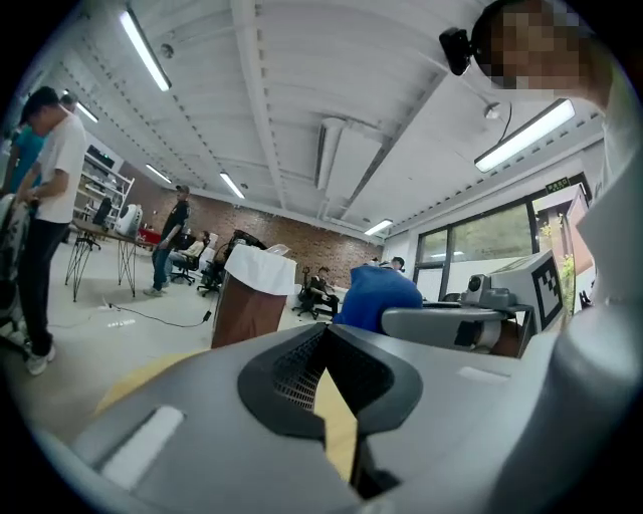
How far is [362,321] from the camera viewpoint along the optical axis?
4.58 inches

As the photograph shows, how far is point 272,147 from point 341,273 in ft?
11.771

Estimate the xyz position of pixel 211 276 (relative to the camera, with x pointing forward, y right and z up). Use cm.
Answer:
(264.3, -227.6, -50.2)

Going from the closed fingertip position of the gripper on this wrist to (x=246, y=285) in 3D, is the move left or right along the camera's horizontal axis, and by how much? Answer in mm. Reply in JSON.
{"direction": "left", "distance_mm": 470}

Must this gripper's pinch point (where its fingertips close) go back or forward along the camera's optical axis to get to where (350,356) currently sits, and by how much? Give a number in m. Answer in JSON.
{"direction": "back", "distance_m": 0.031}

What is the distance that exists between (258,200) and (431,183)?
4603mm

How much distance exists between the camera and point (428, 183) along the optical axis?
2.177m

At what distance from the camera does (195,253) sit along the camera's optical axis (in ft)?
9.147

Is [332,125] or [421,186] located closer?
[332,125]

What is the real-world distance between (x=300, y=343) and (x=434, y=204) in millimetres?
3597

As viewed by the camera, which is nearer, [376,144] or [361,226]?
[376,144]

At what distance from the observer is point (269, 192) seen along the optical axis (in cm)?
411.2

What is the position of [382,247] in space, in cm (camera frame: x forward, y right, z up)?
(479.3, 192.3, 14.7)

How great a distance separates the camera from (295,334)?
0.277ft

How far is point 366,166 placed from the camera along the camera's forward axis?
1.942 meters

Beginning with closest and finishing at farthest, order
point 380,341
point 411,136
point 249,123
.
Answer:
point 380,341 < point 411,136 < point 249,123

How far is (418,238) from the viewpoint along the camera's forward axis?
3559 millimetres

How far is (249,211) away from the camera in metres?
4.549

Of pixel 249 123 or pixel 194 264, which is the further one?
pixel 194 264

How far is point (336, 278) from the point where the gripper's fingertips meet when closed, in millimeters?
4349

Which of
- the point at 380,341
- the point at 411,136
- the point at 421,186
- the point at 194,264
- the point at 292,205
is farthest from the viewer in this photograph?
the point at 292,205

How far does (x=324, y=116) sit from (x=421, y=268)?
3.578 m

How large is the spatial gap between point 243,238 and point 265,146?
1.756 m

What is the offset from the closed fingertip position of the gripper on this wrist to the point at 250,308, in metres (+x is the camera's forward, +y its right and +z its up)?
(0.738, -0.458, -0.297)

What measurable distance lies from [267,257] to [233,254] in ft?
0.681

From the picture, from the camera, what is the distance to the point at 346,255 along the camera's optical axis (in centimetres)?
456.9

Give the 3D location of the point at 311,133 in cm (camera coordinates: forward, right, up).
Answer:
(192.0, -17.7, 178.3)
